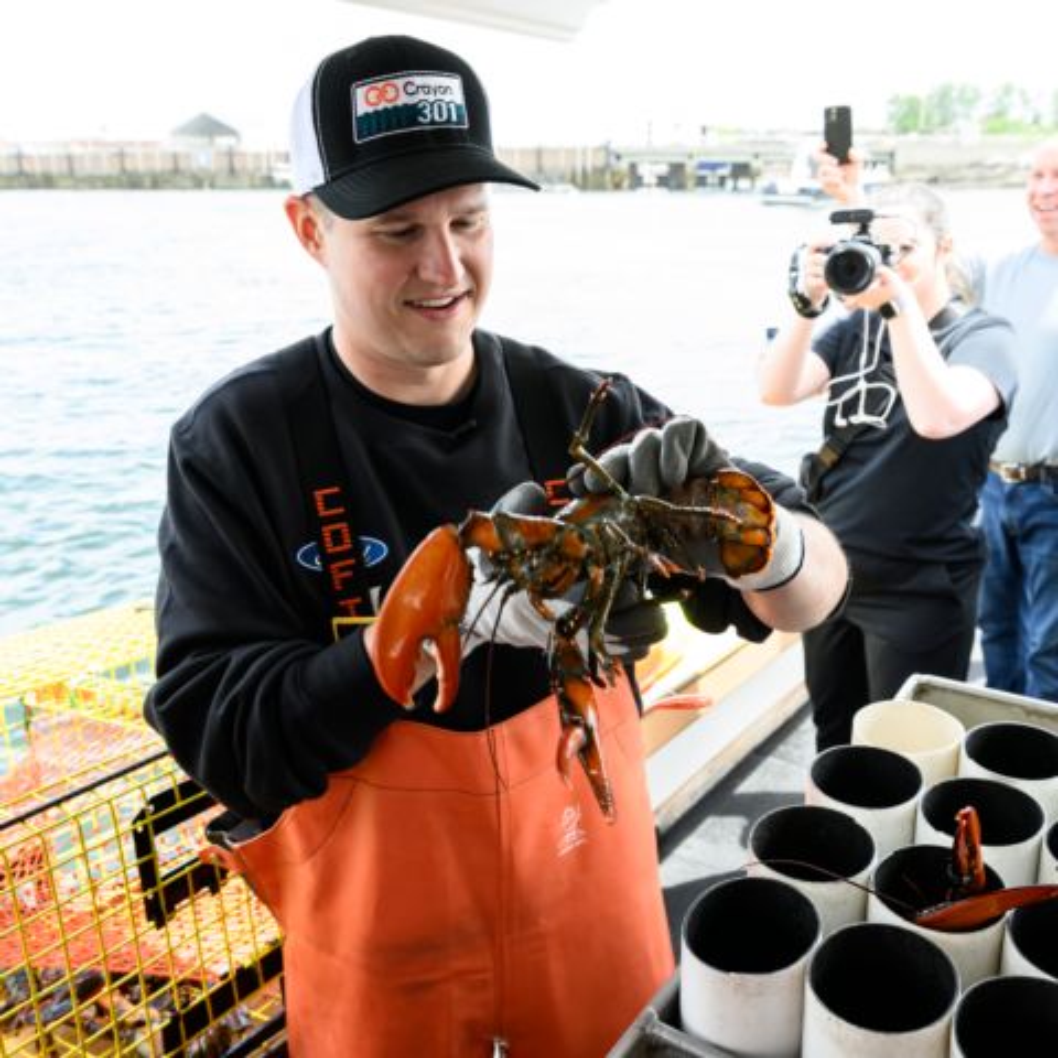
Question: width check, the black and white baseball cap vs 0.4 metres: is it wider
Write 1 for yes and 0 for no.
Answer: 0

Question: Could you tell me the width of the gray and white glove seen at (x=671, y=472)?
Answer: 0.12 metres.

Question: How far is the gray and white glove seen at (x=671, y=472) from me, looking through this camera?
Answer: 1.42 metres.

Question: Work out how far the black and white baseball cap is from the camera's viewpoint.
Answer: 1.50 metres.

